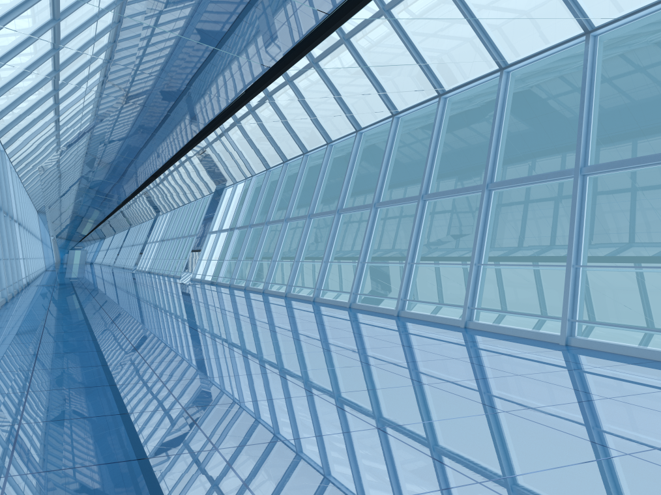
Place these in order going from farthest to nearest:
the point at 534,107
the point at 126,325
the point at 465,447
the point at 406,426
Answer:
the point at 534,107, the point at 126,325, the point at 406,426, the point at 465,447

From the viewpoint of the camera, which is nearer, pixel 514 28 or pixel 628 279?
pixel 514 28

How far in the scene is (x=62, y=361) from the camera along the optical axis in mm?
6135

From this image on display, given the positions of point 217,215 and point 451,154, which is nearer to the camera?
point 217,215

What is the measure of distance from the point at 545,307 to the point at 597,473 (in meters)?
48.9

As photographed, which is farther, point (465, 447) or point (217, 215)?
point (217, 215)

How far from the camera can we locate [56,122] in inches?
522

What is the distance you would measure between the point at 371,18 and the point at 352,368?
362 centimetres

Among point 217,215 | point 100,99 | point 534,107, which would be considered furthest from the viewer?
point 534,107

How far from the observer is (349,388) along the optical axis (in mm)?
5031

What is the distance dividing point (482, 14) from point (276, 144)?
9.62 meters

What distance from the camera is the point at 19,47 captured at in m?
8.47

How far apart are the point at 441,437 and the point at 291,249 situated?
1264 inches

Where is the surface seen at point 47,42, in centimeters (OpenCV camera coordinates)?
(-438, -305, 800)

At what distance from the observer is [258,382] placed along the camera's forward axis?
5.23m

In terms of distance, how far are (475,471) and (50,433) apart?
2444 millimetres

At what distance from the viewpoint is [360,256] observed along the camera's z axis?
1317 cm

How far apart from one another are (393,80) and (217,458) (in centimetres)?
740

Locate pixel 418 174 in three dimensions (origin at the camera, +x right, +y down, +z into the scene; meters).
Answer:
(6.74, -5.47, 42.78)

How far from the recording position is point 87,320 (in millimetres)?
9949

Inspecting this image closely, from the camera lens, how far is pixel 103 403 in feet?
14.7

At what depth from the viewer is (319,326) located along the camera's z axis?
9.37 meters

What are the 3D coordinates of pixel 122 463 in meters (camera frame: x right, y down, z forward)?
(-1.05, 1.04, 3.27)
